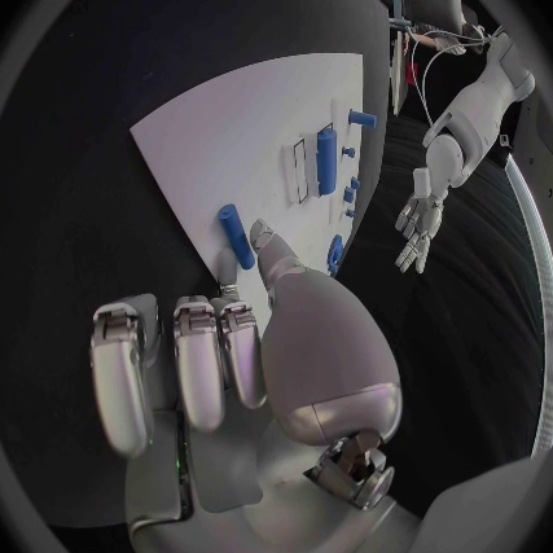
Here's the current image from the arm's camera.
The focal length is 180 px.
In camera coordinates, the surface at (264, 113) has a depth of one hundred twenty-two millimetres.
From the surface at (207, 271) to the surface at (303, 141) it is one hundred thirty-seven millimetres.
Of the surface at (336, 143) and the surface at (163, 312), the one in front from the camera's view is the surface at (163, 312).
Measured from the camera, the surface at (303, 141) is one hundred fifty-six millimetres away.
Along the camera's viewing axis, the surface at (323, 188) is one hundred ninety-nine millimetres out.
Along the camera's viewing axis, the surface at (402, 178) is one thousand seventy millimetres out.
